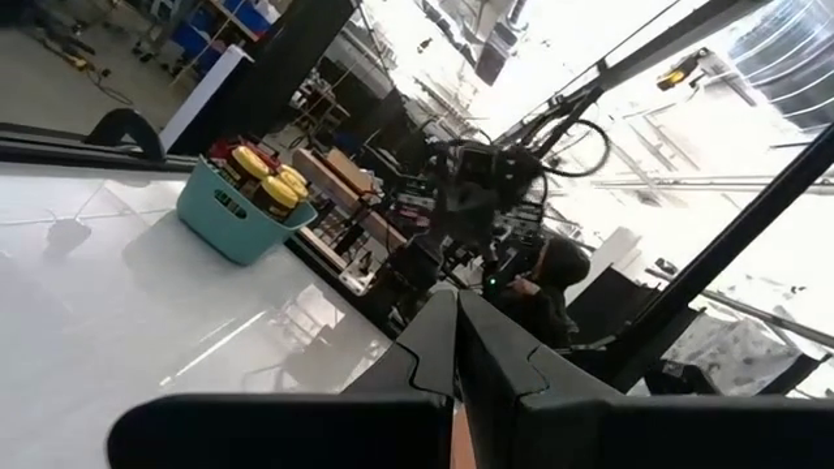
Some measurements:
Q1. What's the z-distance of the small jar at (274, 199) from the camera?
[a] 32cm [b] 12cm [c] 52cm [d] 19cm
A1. [c]

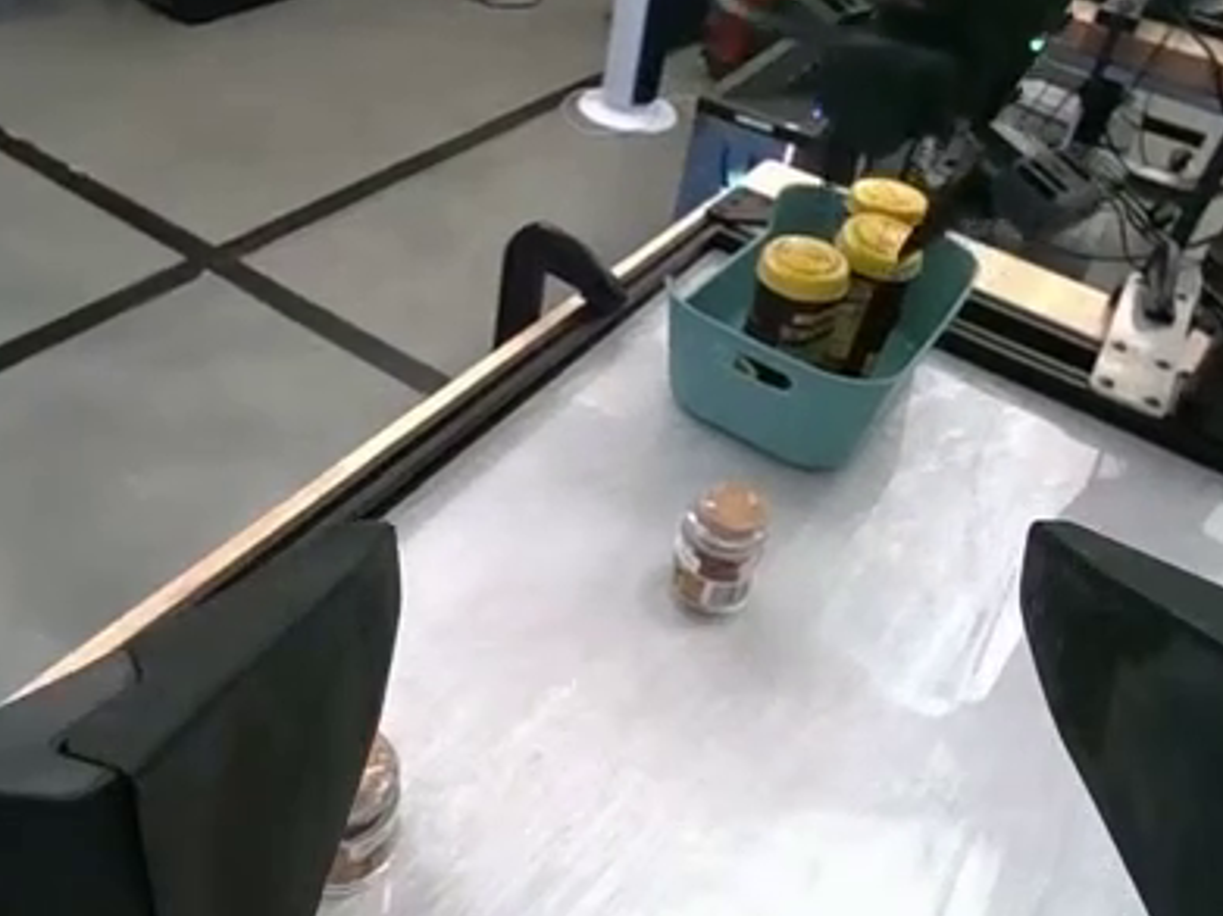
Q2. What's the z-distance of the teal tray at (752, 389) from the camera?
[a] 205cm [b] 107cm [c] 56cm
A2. [c]

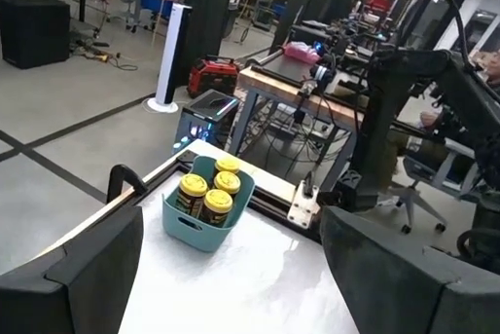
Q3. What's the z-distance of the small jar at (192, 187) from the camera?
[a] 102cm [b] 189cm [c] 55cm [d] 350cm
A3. [c]

